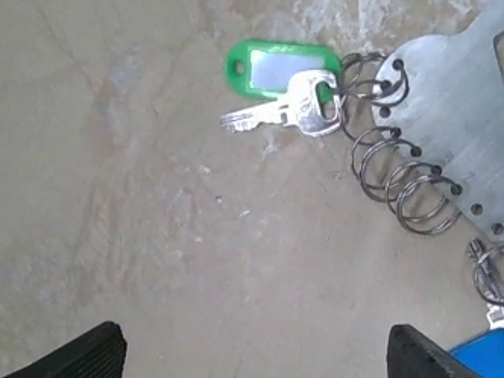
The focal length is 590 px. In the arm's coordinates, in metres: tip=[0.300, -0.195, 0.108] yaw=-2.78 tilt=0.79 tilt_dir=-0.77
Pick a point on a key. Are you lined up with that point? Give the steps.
Key: at (299, 110)
Going straight down, the gripper lands at: (359, 273)
Error right in the picture ~ -0.024 m
Error up in the picture ~ 0.064 m
Picture right, in the arm's axes = (cos(yaw), sin(yaw)) = (cos(-2.78), sin(-2.78)) = (-0.935, -0.354)
Picture up, in the arm's axes = (-sin(yaw), cos(yaw)) = (0.354, -0.935)
Move = error right * picture right + error up * picture up = -0.024 * (-0.935, -0.354) + 0.064 * (0.354, -0.935) = (0.045, -0.051) m
Target = tip + move = (0.300, -0.195) + (0.045, -0.051) = (0.345, -0.246) m
Distance to move = sqrt(0.045**2 + (-0.051)**2) = 0.068 m
Lined up (within 0.02 m)? 0.068 >= 0.02, so no
